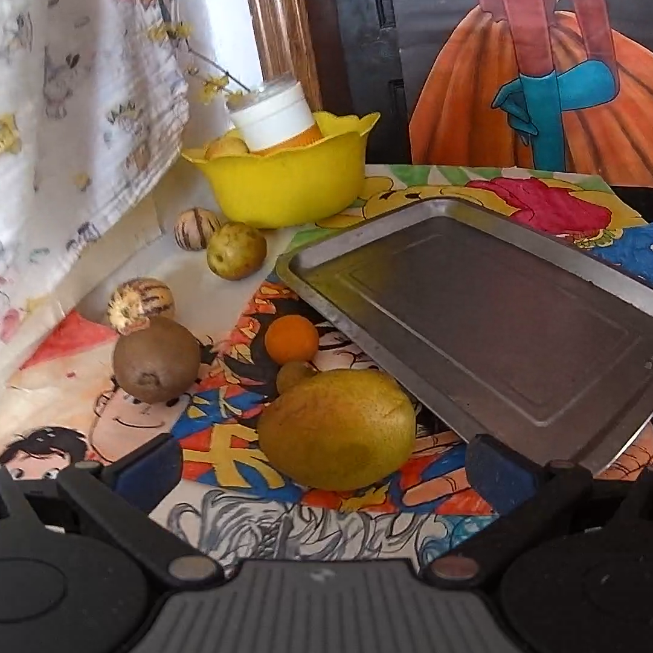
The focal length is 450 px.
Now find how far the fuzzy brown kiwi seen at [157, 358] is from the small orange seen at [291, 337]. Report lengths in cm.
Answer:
Best guess: 8.2 centimeters.
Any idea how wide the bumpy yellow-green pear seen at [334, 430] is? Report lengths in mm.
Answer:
Something like 70 millimeters.
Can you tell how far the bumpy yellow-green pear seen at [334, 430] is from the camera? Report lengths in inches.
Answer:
7.0 inches, roughly.
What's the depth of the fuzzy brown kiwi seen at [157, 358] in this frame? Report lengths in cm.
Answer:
I'd say 24.7 centimeters.
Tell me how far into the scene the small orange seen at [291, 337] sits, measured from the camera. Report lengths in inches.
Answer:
10.8 inches, roughly.
